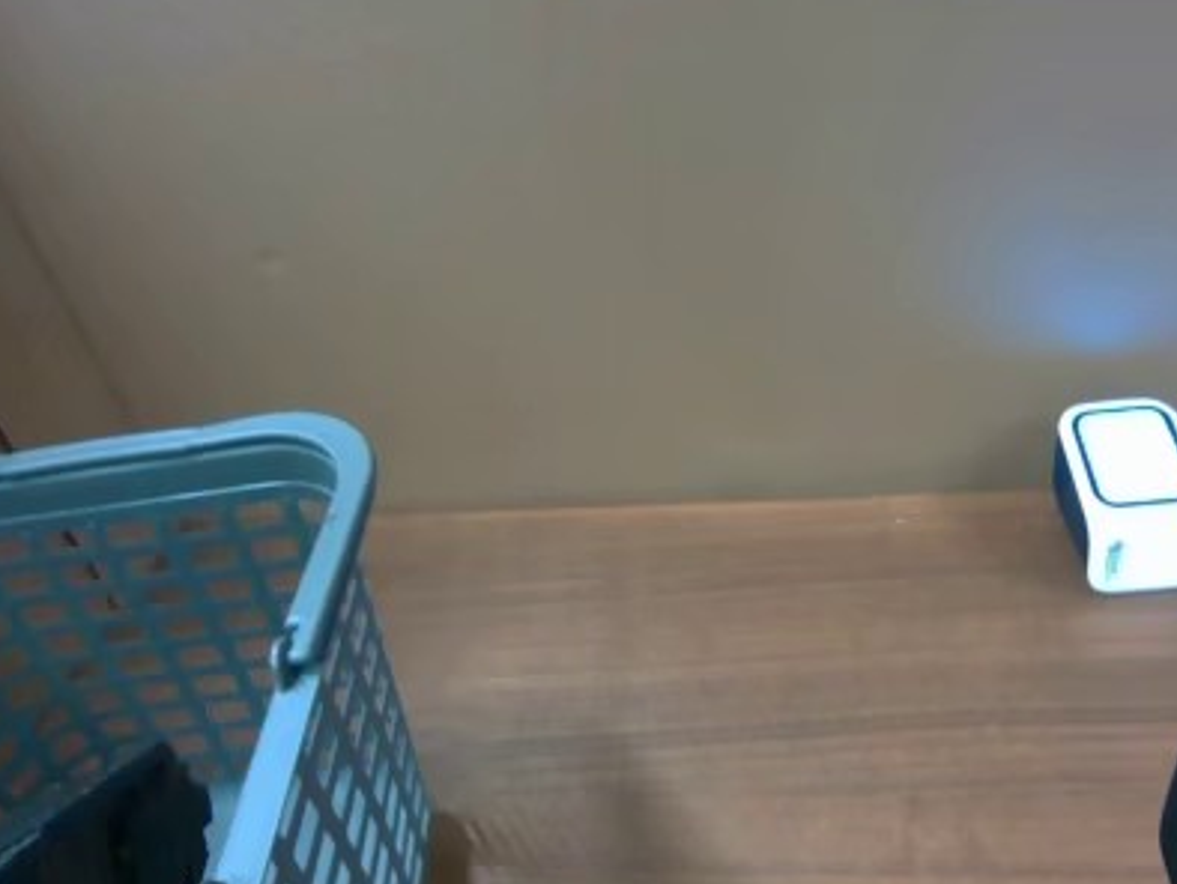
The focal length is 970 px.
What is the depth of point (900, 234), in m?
0.683
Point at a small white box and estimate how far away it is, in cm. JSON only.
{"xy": [1130, 476], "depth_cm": 68.1}
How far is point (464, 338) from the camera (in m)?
0.763
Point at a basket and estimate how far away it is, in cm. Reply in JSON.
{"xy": [28, 610], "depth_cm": 52.7}
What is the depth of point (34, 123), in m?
0.683
